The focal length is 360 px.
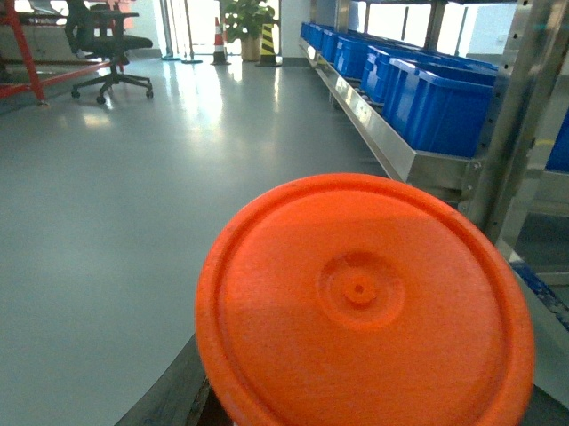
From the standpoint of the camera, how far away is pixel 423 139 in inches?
32.15

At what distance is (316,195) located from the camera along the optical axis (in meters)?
0.068

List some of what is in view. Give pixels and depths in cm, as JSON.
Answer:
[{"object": "capacitor", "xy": [360, 306], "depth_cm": 6.8}]

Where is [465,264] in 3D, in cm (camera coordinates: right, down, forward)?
(3.2, 0.8, 6.6)

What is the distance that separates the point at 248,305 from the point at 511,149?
31.62 inches

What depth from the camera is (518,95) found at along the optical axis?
0.664 metres

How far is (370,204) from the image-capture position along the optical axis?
0.068 m

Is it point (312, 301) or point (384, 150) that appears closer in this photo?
point (312, 301)

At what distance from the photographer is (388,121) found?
1.020 meters

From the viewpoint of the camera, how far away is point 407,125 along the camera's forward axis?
0.876 meters

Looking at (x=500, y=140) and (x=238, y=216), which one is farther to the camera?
(x=500, y=140)

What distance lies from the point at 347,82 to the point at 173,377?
1.544 m

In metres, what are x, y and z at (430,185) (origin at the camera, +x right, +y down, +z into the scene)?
(0.317, -0.077, 0.813)

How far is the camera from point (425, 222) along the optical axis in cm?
6.8

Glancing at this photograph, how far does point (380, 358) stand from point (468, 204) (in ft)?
2.685

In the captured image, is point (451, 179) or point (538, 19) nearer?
point (538, 19)

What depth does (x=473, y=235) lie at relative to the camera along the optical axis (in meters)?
0.067

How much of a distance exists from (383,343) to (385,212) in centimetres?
2.5
